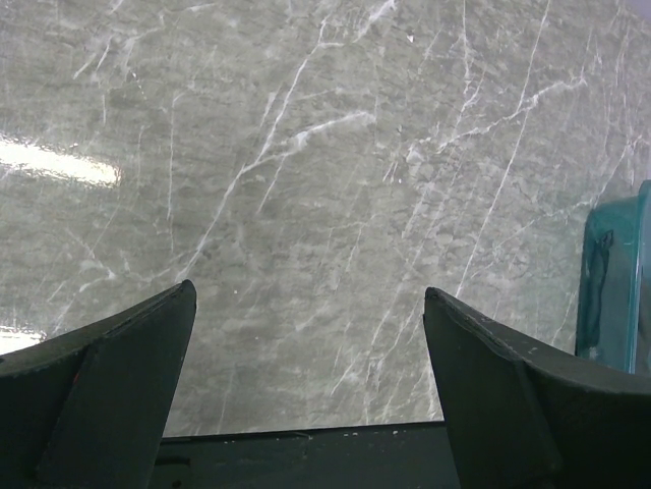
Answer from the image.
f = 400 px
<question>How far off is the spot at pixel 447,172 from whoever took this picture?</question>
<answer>It's 46.1 centimetres away.</answer>
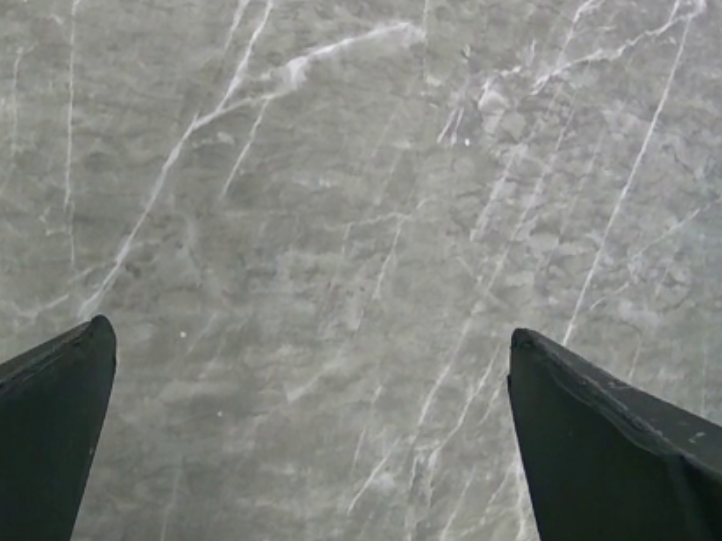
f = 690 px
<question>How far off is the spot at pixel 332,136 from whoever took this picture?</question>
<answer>It's 37.3 centimetres away.</answer>
